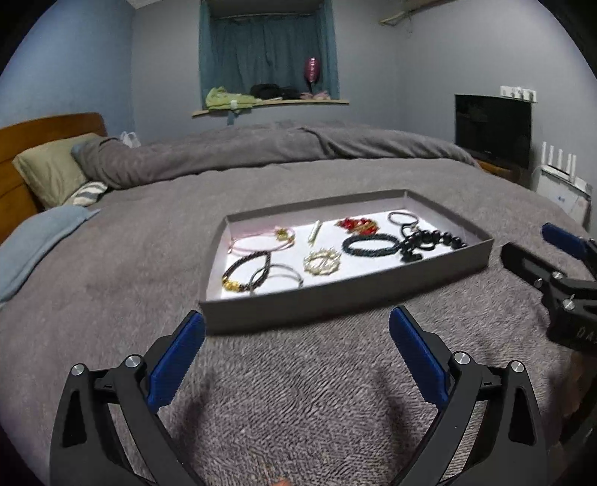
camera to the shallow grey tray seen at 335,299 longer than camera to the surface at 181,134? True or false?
False
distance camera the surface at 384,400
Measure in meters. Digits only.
0.10
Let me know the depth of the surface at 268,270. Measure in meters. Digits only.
0.24
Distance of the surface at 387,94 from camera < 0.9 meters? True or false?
False
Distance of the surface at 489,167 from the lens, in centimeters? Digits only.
103
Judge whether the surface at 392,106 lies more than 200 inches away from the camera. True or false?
False
